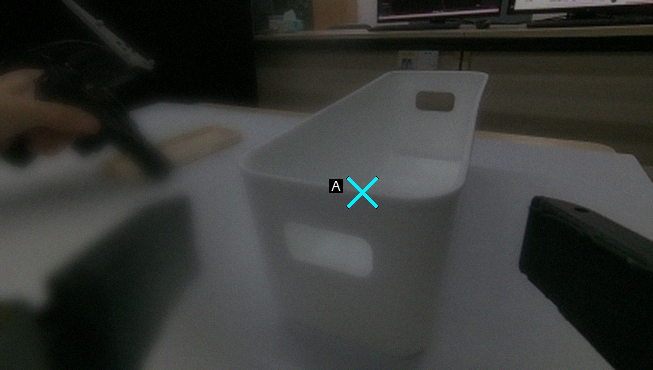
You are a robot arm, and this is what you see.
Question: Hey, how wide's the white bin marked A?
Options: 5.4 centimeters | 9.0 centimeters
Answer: 9.0 centimeters

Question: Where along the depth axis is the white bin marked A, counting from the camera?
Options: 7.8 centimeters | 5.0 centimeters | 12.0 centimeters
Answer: 12.0 centimeters

